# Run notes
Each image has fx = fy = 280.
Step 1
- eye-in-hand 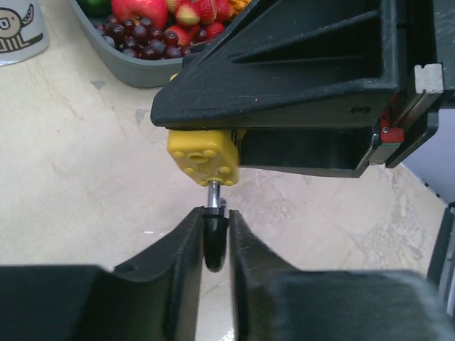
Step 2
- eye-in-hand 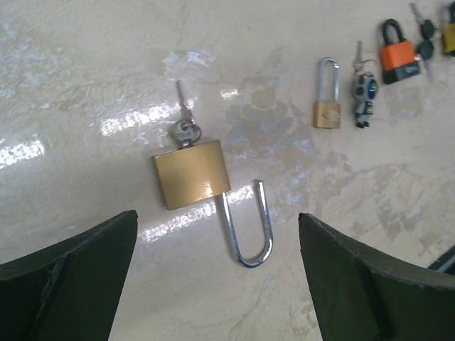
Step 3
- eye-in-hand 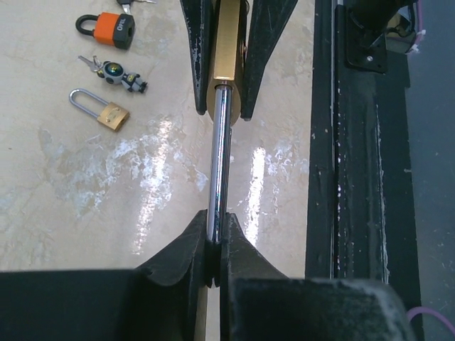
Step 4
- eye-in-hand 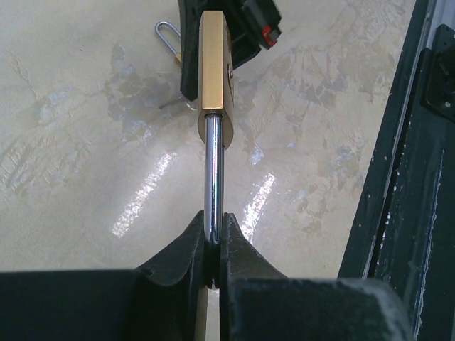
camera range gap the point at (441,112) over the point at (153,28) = 9.3 centimetres.
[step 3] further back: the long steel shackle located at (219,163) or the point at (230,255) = The long steel shackle located at (219,163).
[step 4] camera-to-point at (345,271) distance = 30.6 centimetres.
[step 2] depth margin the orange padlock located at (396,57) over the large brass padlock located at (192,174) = 9.3 centimetres.
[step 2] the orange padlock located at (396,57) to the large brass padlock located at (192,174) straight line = 27.3 centimetres.
